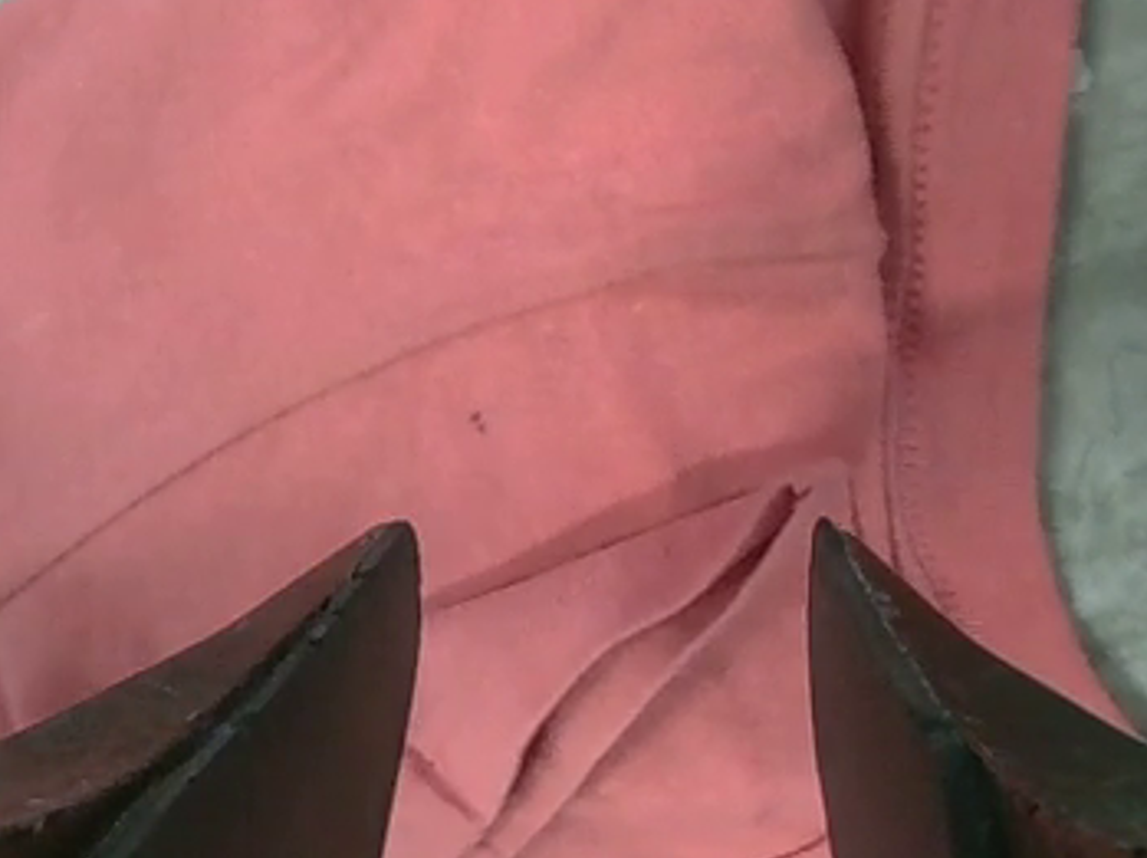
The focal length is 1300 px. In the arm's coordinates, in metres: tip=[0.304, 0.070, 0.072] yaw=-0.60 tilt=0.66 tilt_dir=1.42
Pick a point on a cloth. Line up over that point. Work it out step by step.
Cloth: pixel (543, 172)
Where the gripper would land: (736, 424)
Gap right in the image ≈ -0.032 m
Gap up in the image ≈ 0.036 m
Image right, in the arm's axes = (cos(yaw), sin(yaw)) = (cos(-0.60), sin(-0.60)) = (0.825, -0.565)
Image up, in the arm's axes = (-sin(yaw), cos(yaw)) = (0.565, 0.825)
Move = gap right × image right + gap up × image up = -0.032 × (0.825, -0.565) + 0.036 × (0.565, 0.825) = (-0.006, 0.048) m
New position = tip + move = (0.304, 0.070) + (-0.006, 0.048) = (0.298, 0.118) m
Distance to move = √((-0.006)² + 0.048²) = 0.048 m
Lined up already (within 0.02 m)? 0.048 ≥ 0.02, so no
